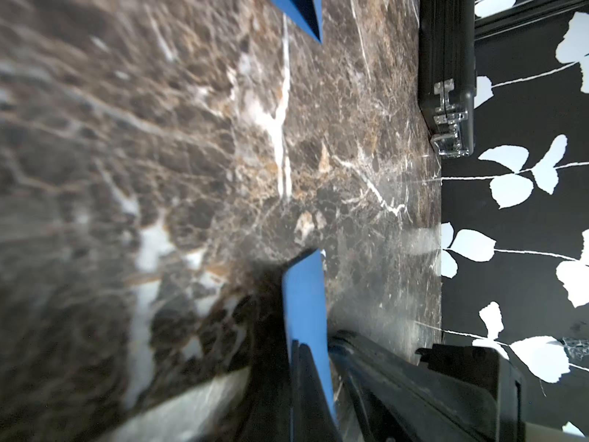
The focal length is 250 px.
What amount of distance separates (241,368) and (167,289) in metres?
0.039

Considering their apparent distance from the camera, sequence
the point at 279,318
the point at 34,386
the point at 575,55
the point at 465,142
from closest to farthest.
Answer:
the point at 34,386 → the point at 279,318 → the point at 465,142 → the point at 575,55

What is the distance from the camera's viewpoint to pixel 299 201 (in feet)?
0.357

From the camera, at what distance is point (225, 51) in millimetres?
75

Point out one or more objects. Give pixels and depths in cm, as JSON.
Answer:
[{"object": "blue sheet", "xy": [306, 298], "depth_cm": 10.3}]

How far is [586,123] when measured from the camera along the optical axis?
51.7 centimetres

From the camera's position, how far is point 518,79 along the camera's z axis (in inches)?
22.54

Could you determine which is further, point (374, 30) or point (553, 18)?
point (553, 18)

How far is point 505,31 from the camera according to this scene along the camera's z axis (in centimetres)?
57.4

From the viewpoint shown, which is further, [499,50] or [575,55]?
[499,50]

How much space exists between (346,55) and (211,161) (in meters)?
0.121

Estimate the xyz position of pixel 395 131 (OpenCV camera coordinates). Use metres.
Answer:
(0.099, -0.083, 0.242)

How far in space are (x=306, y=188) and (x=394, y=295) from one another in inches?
7.10

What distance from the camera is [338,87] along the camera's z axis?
139 mm

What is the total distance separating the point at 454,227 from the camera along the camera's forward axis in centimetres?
66.9

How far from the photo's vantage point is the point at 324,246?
128mm

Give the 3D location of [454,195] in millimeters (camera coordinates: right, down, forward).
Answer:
(427, -66, 663)

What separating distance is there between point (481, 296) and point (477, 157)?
33.5 centimetres
